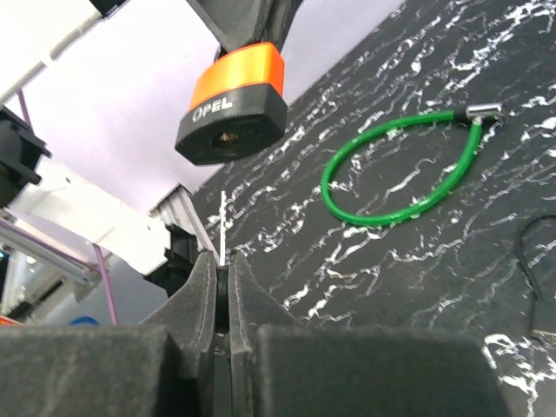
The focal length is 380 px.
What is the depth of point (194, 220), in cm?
76.9
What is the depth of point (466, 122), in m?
0.516
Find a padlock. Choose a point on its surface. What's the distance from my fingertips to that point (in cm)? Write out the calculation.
Where the fingertips would meet: at (209, 257), depth ≈ 14.9 cm
Padlock: at (232, 125), depth ≈ 14.0 cm
Ahead = object depth - fingertip depth = 14.0 - 14.9 = -0.9 cm
Right of the fingertips ≈ 0.9 cm
Down from the fingertips ≈ -5.0 cm
Total distance = √(ahead² + right² + down²) = √((-0.9)² + 0.9² + (-5.0)²) = 5.2 cm
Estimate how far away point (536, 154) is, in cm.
44.3
